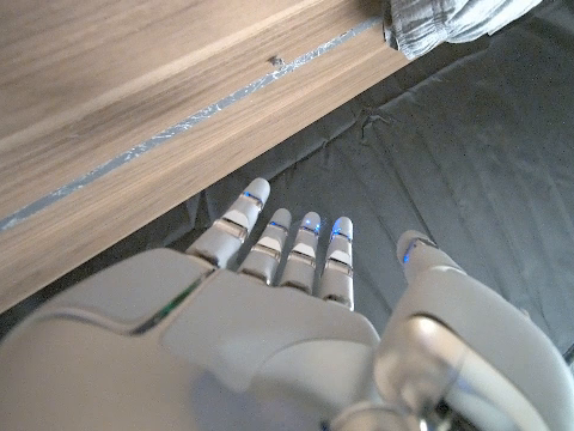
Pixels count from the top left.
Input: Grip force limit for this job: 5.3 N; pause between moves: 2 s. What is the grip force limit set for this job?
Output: 5.3 N
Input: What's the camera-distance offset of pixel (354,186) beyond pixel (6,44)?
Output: 436 mm.
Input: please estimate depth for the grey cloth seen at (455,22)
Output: 206 mm.
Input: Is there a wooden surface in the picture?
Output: Yes, there is.
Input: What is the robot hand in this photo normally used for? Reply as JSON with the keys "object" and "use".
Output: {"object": "robot hand", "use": "grasping and handling objects"}
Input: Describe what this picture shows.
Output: A pale grey robot hand with small blue lights on its fingers reaches over a dark, wrinkled covering beside a wood-grain panel with a shiny silvery strip along it, with some crumpled grey material at the top.
